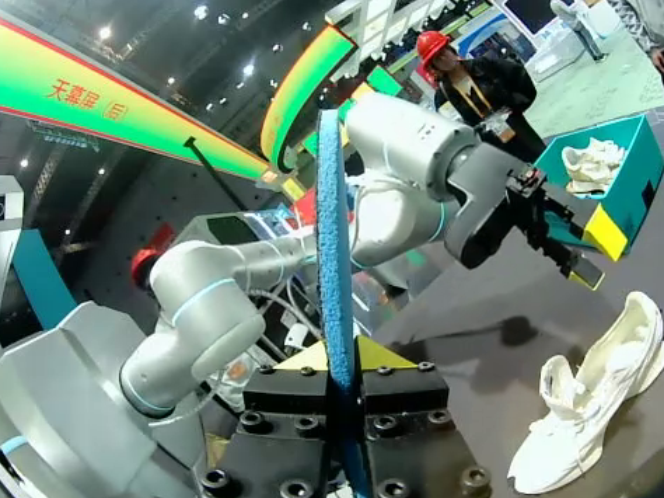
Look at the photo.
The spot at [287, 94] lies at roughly 663.8 centimeters from the camera.
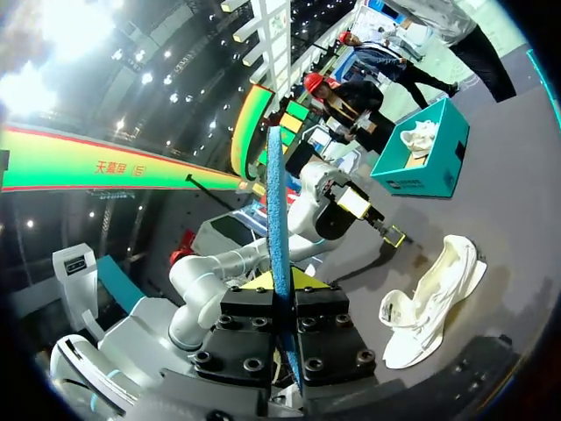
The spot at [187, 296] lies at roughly 39.7 centimeters from the camera.
